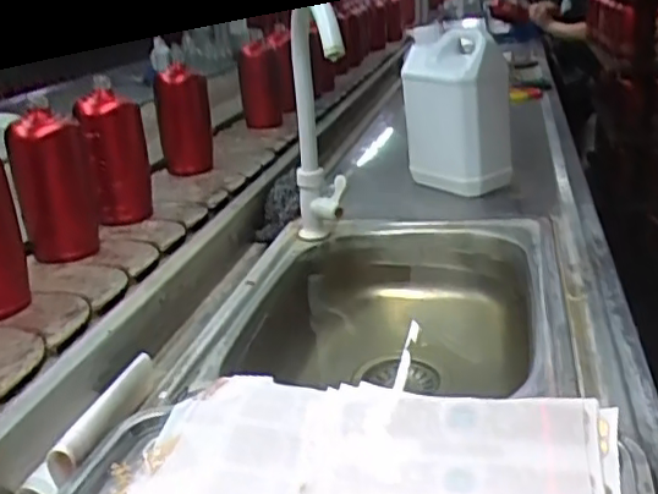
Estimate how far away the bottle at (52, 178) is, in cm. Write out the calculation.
Opposite edges: (33, 95), (75, 261)
Real size ≈ 20.2 cm
Size in pixels = √((75 - 33)² + (261 - 95)²) = 171 px
Focal length ≈ 720 px
Distance from the camera = focal length × real size / size in pixels = 720 × 20.2 / 171 = 85.1 cm
